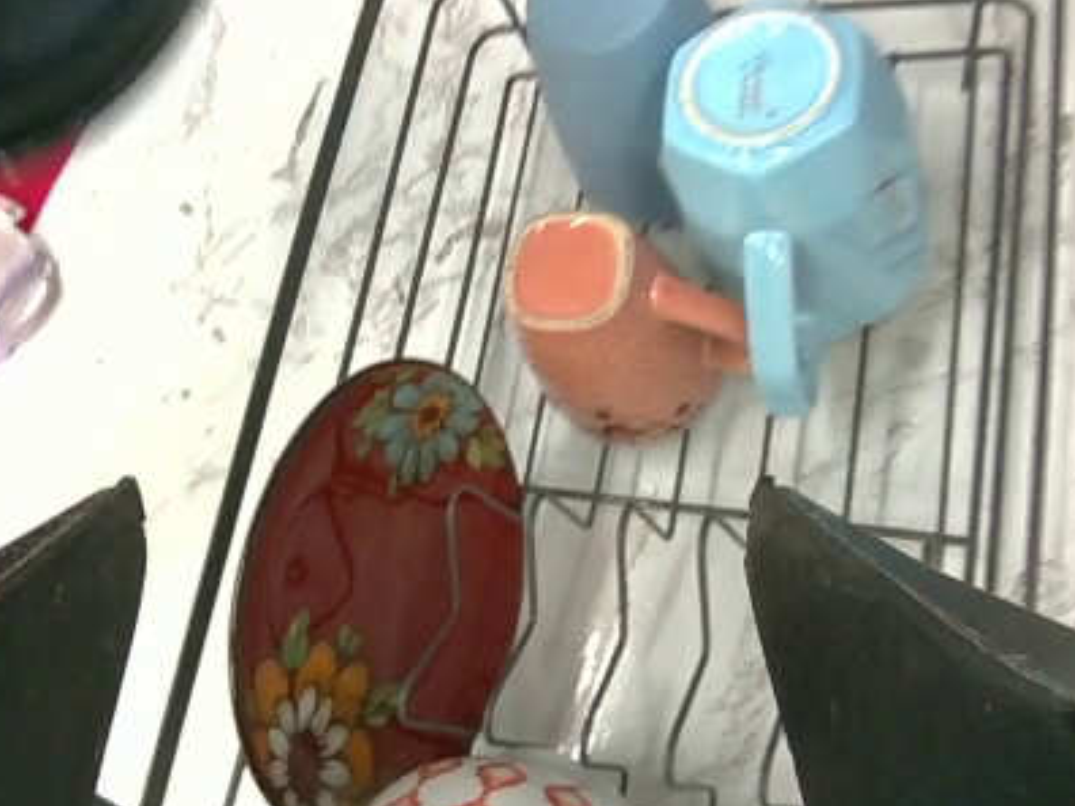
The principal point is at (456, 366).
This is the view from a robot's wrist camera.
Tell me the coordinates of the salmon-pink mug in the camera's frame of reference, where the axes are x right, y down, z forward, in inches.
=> 2.3, -0.2, 13.8
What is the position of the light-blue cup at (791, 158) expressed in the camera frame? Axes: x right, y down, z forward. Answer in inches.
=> 3.8, -2.3, 11.9
